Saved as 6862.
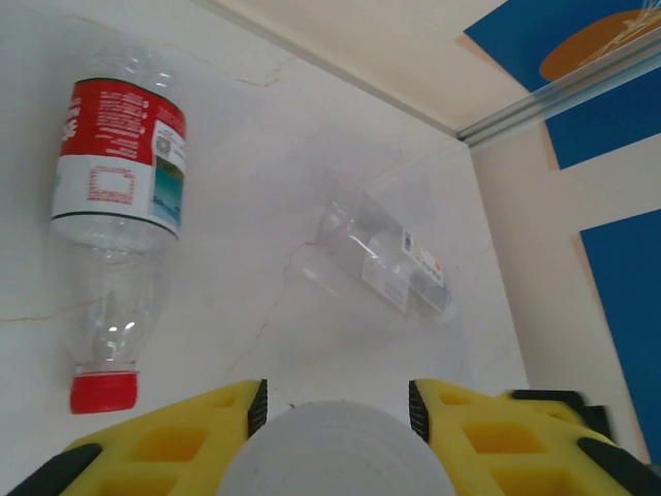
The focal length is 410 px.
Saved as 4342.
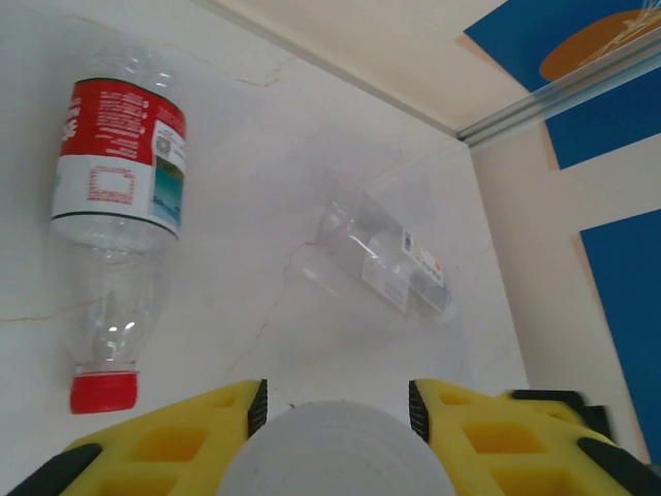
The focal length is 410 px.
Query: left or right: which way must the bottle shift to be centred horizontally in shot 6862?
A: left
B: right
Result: B
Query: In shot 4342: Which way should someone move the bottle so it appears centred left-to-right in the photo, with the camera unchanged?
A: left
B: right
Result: B
